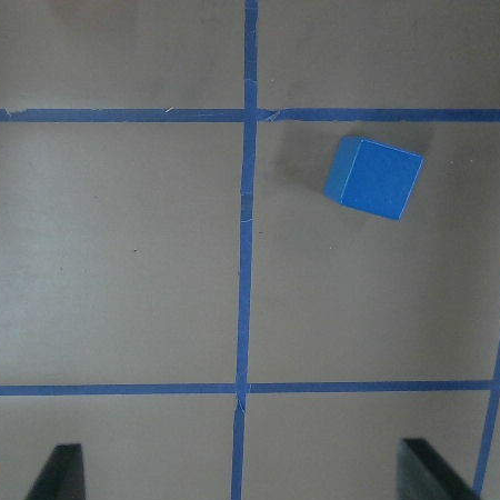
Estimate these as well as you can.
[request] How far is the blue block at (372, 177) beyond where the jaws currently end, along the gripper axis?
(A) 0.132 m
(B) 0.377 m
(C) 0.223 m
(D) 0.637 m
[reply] C
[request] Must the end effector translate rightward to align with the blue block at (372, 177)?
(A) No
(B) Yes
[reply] B
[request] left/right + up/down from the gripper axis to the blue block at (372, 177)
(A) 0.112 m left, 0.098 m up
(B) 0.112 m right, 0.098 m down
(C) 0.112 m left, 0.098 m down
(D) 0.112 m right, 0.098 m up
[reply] D
